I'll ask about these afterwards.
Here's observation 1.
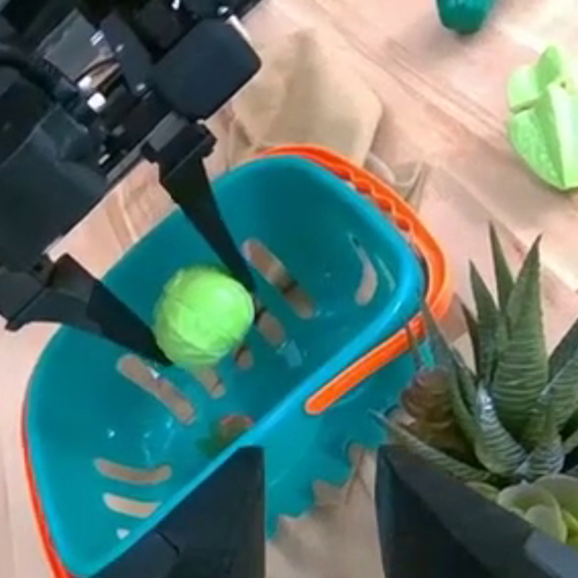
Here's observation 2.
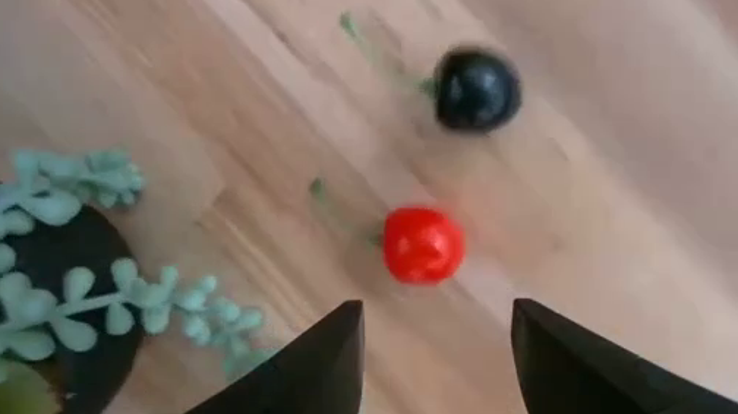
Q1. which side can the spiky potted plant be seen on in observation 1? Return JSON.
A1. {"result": "right"}

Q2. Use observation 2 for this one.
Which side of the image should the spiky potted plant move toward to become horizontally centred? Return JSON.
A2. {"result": "right"}

